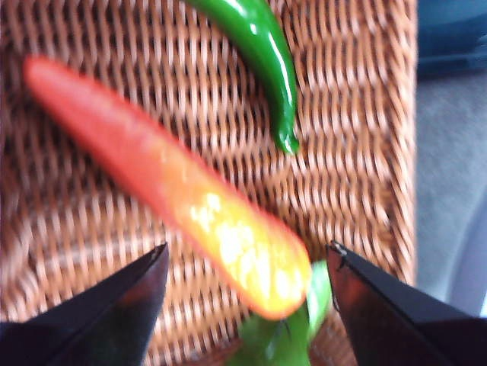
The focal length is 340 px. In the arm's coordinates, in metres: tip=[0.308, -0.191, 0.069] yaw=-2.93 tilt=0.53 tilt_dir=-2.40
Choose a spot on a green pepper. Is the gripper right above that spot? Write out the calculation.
Green pepper: pixel (247, 22)
Spot straight below the gripper: (249, 253)
Error right in the image ≈ 0.011 m
Error up in the image ≈ 0.093 m
Image right, in the arm's axes = (cos(yaw), sin(yaw)) = (cos(-2.93), sin(-2.93)) = (-0.978, -0.210)
Image up, in the arm's axes = (-sin(yaw), cos(yaw)) = (0.210, -0.978)
Move = error right × image right + error up × image up = 0.011 × (-0.978, -0.210) + 0.093 × (0.210, -0.978) = (0.009, -0.093) m
Target = tip + move = (0.308, -0.191) + (0.009, -0.093) = (0.317, -0.284) m
Distance to move = √(0.009² + (-0.093)²) = 0.093 m
Lined up (within 0.02 m)? 0.093 ≥ 0.02, so no
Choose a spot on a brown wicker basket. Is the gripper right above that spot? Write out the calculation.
Brown wicker basket: pixel (71, 228)
Spot straight below the gripper: (249, 253)
Error right in the image ≈ -0.061 m
Error up in the image ≈ 0.008 m
Image right, in the arm's axes = (cos(yaw), sin(yaw)) = (cos(-2.93), sin(-2.93)) = (-0.978, -0.210)
Image up, in the arm's axes = (-sin(yaw), cos(yaw)) = (0.210, -0.978)
Move = error right × image right + error up × image up = -0.061 × (-0.978, -0.210) + 0.008 × (0.210, -0.978) = (0.061, 0.005) m
Target = tip + move = (0.308, -0.191) + (0.061, 0.005) = (0.369, -0.186) m
Distance to move = √(0.061² + 0.005²) = 0.061 m
Lined up (within 0.02 m)? 0.061 ≥ 0.02, so no
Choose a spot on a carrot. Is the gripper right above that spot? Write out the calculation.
Carrot: pixel (138, 142)
Spot straight below the gripper: (249, 253)
Error right in the image ≈ -0.037 m
Error up in the image ≈ 0.043 m
Image right, in the arm's axes = (cos(yaw), sin(yaw)) = (cos(-2.93), sin(-2.93)) = (-0.978, -0.210)
Image up, in the arm's axes = (-sin(yaw), cos(yaw)) = (0.210, -0.978)
Move = error right × image right + error up × image up = -0.037 × (-0.978, -0.210) + 0.043 × (0.210, -0.978) = (0.045, -0.034) m
Target = tip + move = (0.308, -0.191) + (0.045, -0.034) = (0.353, -0.225) m
Distance to move = √(0.045² + (-0.034)²) = 0.056 m
Lined up (within 0.02 m)? 0.056 ≥ 0.02, so no
